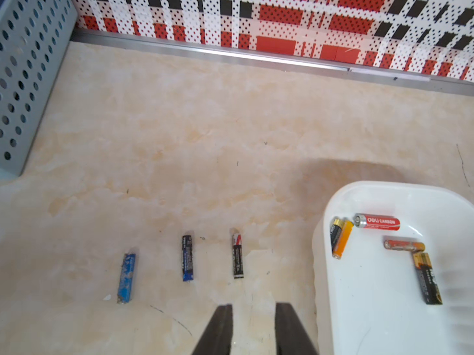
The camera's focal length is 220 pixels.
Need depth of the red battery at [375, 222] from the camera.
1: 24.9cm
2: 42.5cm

1

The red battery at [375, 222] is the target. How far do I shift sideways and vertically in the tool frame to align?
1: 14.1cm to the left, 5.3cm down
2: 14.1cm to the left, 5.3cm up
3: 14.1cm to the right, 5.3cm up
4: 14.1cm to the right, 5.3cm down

4

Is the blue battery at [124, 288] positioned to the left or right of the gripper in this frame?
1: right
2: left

2

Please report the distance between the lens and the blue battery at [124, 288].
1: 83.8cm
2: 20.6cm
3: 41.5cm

2

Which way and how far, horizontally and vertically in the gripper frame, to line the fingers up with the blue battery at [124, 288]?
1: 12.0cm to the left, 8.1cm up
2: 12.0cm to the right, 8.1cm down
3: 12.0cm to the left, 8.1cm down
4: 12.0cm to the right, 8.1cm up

3

